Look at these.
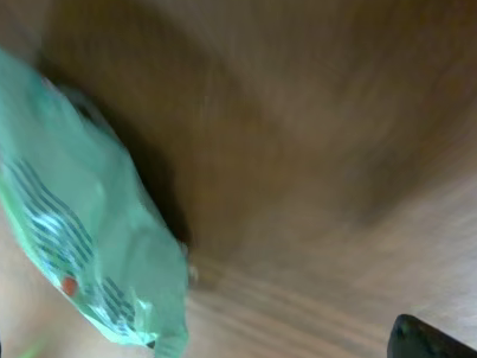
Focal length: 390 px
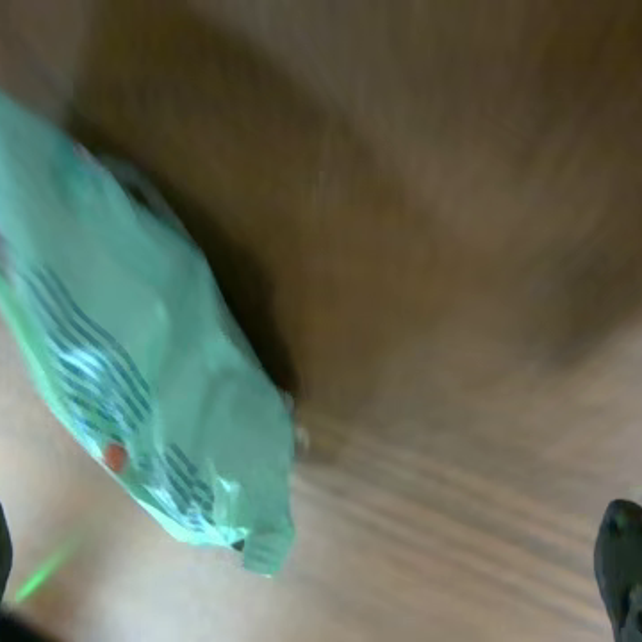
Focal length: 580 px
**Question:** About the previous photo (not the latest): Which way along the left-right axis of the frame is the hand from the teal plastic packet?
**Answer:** right

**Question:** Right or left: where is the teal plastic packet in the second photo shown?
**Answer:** left

